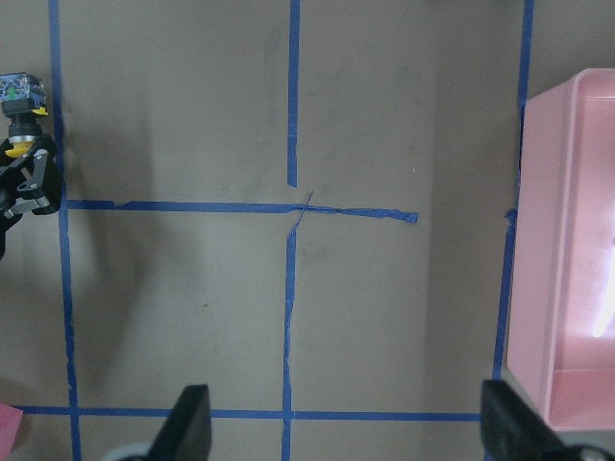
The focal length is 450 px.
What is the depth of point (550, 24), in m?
0.447
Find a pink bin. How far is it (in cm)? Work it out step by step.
Pixel: (569, 156)
Edges: (561, 84), (561, 429)
Apparent size = 429 − 84 = 345 px
Physical size ≈ 30.8 cm
Depth = focal length × physical size / apparent size = 450 × 30.8 / 345 = 40.2 cm
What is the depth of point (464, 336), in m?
0.497
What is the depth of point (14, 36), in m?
0.445
